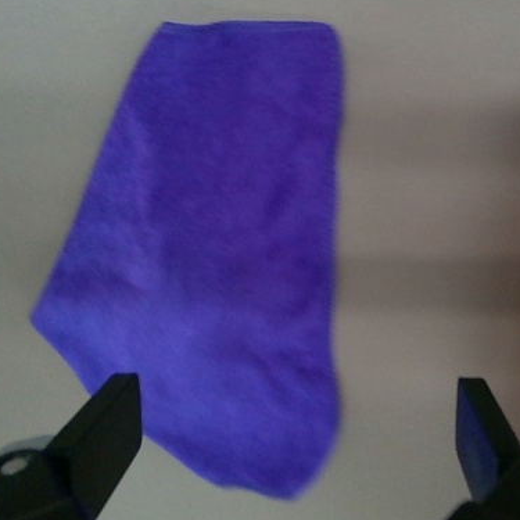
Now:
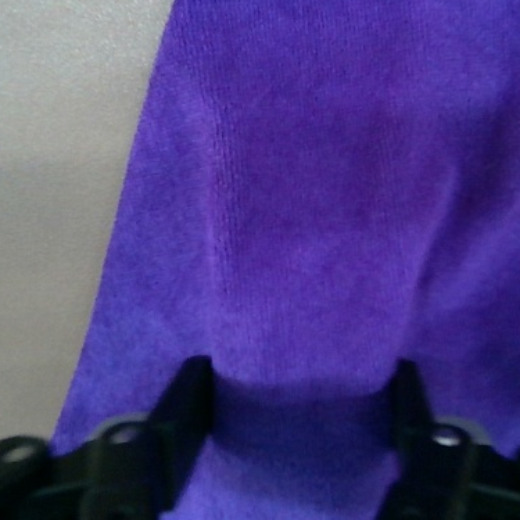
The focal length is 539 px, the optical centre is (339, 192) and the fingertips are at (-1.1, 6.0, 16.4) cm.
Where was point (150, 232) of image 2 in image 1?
[107, 183]
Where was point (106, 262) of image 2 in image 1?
[83, 194]
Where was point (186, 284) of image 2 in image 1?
[124, 214]
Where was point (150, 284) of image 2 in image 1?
[104, 210]
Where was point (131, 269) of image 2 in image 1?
[95, 201]
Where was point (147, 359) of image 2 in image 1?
[101, 248]
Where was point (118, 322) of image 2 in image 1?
[86, 226]
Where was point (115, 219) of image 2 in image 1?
[90, 173]
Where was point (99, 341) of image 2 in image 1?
[74, 235]
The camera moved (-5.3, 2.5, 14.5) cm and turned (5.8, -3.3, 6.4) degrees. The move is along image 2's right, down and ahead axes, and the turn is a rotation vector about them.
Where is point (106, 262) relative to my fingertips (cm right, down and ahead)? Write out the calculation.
In image 1: (83, 194)
Lens distortion: small, but the shift is too small to rely on once the turn is undone
Depth ≈ 14.8 cm
Right of the camera = (x − centre x) × depth ÷ focal length = (106 − 339) × 14.8 ÷ 539 = -6.4 cm
Down from the camera = (y − centre y) × depth ÷ focal length = (262 − 192) × 14.8 ÷ 539 = 1.9 cm
Offset = (right, down, depth) − fingertips = (-6.4, 1.9, 14.8) − (-1.1, 6.0, 16.4) = (-5.3, -4.1, -1.6) cm
If I closed now, would that point be between the fingertips? no
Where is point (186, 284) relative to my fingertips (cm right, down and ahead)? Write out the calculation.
In image 1: (124, 214)
Lens distortion: small
Without the rotation = (124, 214) rotated by (-5.8, 3.3, -6.4) degrees = (164, 290)
Disparity in x = 164 − 186 = -22 px
Pixels from centre = 164 − 339 = -175 px
Depth = (focal length × move right − pixels from centre × move ahead) ÷ disparity = (539 × (-5.3) − (-175) × 14.5) ÷ (-22) = (-2856.7 − (-2537.5)) ÷ (-22) = -319.2 ÷ (-22) = 14.5 cm
Right of the camera = (x − centre x) × depth ÷ focal length = (186 − 339) × 14.5 ÷ 539 = -4.1 cm
Down from the camera = (y − centre y) × depth ÷ focal length = (284 − 192) × 14.5 ÷ 539 = 2.5 cm
Offset = (right, down, depth) − fingertips = (-4.1, 2.5, 14.5) − (-1.1, 6.0, 16.4) = (-3.0, -3.5, -1.9) cm
If I closed now, would that point be between the fingertips? no
